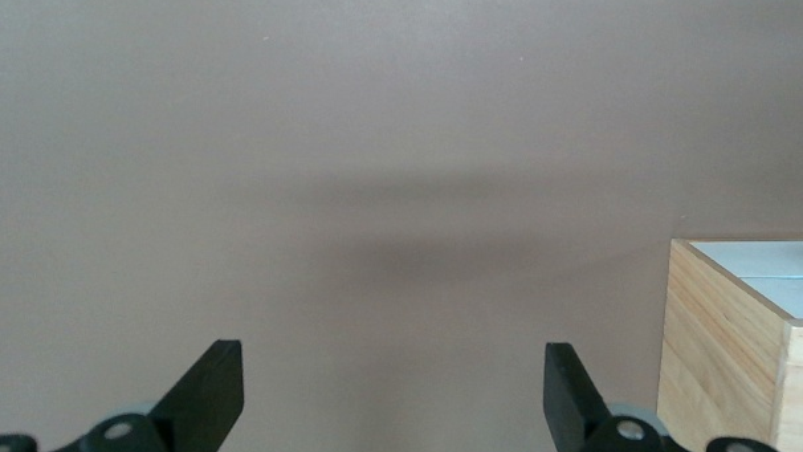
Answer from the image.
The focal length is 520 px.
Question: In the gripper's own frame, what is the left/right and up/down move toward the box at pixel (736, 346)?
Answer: right: 11.2 inches and down: 5.1 inches

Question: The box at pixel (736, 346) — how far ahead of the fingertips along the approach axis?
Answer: 11.0 inches

